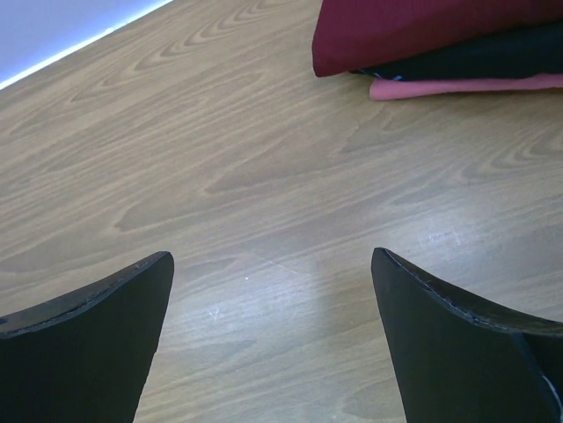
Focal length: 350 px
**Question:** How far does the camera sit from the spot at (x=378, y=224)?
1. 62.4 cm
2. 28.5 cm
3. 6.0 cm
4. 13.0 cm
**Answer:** 2. 28.5 cm

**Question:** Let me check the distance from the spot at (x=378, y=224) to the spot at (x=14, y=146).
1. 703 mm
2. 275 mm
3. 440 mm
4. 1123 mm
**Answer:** 3. 440 mm

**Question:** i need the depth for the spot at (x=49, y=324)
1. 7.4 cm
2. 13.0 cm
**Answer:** 1. 7.4 cm

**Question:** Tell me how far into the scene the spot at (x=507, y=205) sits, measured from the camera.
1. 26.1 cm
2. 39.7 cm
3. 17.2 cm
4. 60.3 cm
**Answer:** 1. 26.1 cm

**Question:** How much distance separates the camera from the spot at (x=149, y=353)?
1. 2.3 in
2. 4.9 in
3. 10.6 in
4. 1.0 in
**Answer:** 2. 4.9 in

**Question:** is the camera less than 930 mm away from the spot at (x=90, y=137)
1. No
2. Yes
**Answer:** 2. Yes

